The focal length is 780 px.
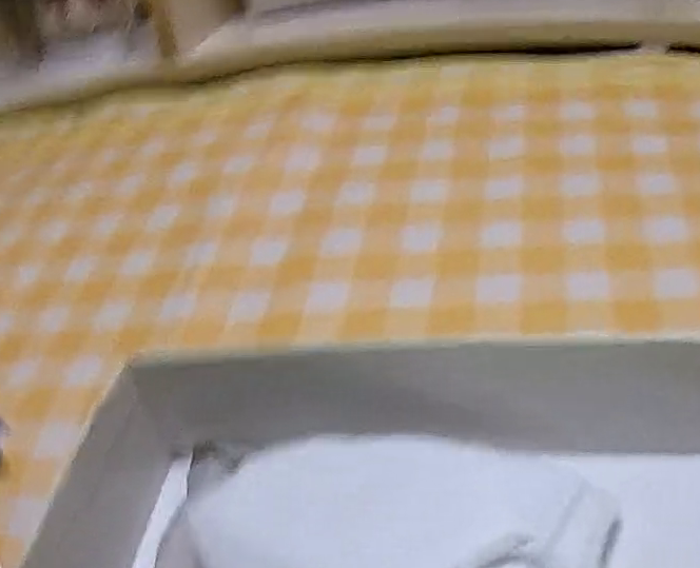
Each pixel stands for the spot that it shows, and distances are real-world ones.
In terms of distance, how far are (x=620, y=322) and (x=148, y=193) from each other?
29.8 centimetres

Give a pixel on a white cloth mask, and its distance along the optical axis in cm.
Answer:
(438, 562), 21.7 cm

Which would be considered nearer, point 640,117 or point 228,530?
point 228,530

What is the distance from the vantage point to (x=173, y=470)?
30.0cm

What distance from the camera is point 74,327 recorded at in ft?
1.284

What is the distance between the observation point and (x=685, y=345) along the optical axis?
0.232 meters

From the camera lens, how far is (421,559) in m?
0.219

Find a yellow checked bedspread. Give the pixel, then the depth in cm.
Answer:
[543, 203], 38.4 cm

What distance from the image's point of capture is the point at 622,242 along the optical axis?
351 millimetres

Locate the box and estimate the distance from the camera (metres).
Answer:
(543, 372), 0.250 metres

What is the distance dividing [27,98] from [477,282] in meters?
0.488

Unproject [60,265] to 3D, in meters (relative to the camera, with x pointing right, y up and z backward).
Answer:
(-0.170, 0.018, -0.440)

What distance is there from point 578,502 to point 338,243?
19.7 centimetres

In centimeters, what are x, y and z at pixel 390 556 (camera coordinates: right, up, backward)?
(1.0, -8.0, -22.2)

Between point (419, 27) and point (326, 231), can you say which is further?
point (419, 27)

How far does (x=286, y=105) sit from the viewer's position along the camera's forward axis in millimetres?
519

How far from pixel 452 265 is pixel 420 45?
0.836 ft

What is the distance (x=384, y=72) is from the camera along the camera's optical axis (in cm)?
53.2

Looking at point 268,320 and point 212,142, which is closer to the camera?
point 268,320

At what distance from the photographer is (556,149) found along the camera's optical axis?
1.380ft
